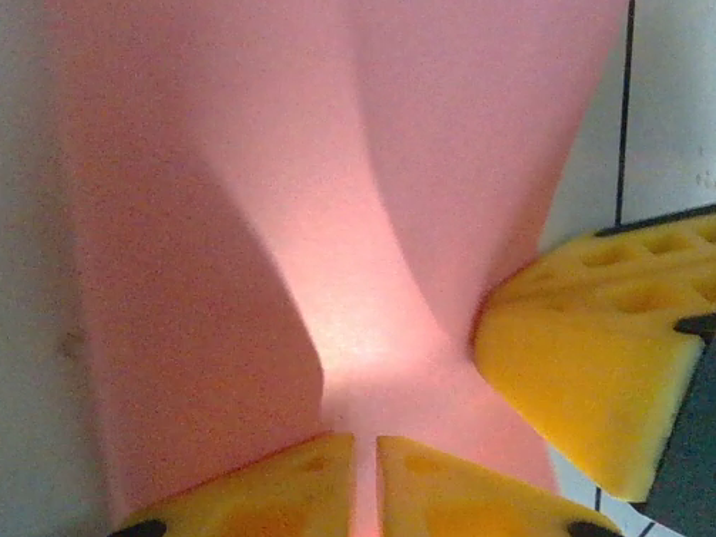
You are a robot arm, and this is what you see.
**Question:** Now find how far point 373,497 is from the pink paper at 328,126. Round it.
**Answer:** 3 inches

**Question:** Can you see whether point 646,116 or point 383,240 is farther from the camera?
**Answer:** Point 646,116

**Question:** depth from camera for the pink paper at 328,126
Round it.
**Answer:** 3 inches

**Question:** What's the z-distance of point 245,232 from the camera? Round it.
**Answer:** 3 inches

